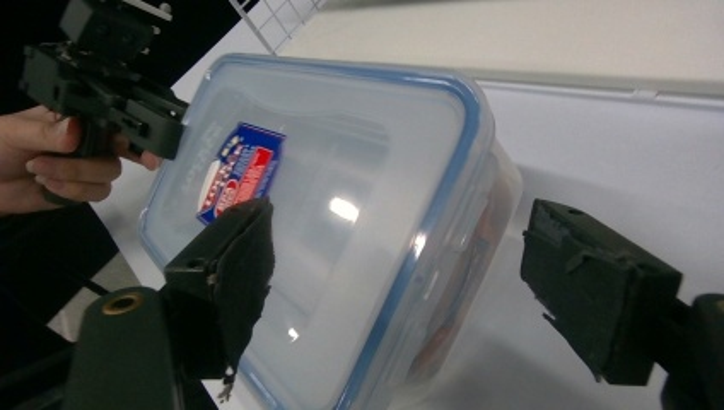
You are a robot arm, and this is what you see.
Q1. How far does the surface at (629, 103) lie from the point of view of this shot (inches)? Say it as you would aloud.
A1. Eight inches

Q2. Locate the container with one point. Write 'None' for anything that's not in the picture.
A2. (342, 195)

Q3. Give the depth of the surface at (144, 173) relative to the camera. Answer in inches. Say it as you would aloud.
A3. Sixteen inches

